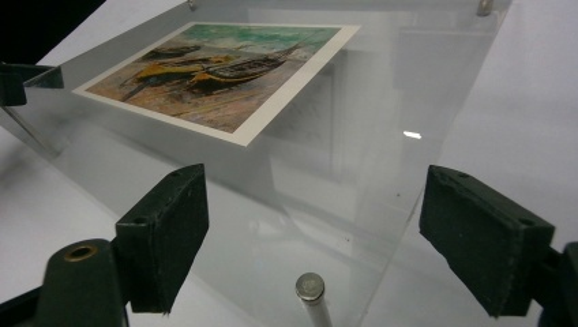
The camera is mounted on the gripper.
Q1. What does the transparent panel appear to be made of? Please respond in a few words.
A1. Clear acrylic or glass.

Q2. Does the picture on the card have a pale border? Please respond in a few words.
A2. Yes, it does.

Q3. Camera-to-pin seen at (310, 286) range (meters)?
A3. 0.067 m.

Q4. I need the actual distance from the surface at (470, 52) to the pin seen at (310, 286), not the on-screen one. [meters]
A4. 0.184 m.

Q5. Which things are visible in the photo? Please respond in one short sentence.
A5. A picture card, a clear panel, metal posts and dark gripper fingers are visible on or around a pale surface.

